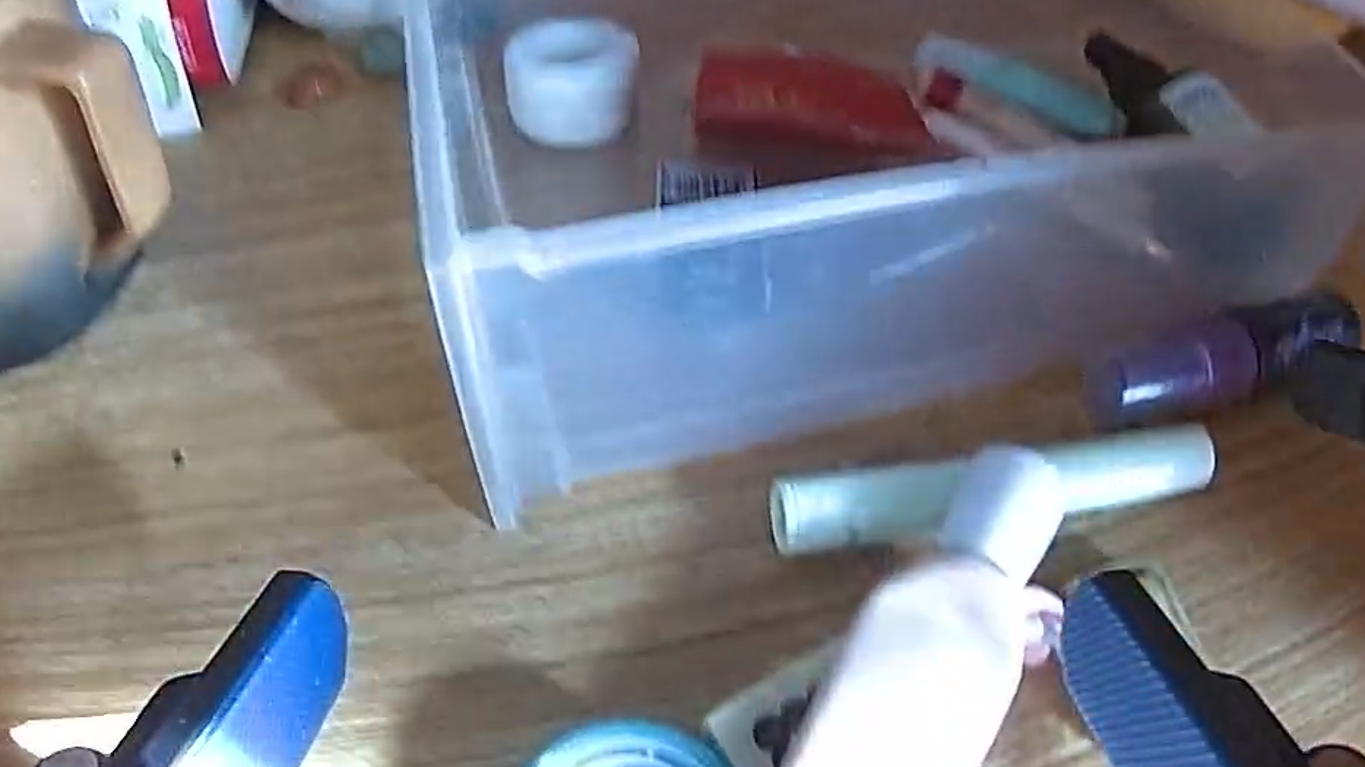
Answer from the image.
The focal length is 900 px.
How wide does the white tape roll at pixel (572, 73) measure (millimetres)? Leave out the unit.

37

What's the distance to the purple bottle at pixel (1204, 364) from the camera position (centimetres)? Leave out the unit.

19.7

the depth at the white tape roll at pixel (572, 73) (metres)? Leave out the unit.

0.242

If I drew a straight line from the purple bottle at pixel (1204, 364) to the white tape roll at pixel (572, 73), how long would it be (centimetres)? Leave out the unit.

18.5

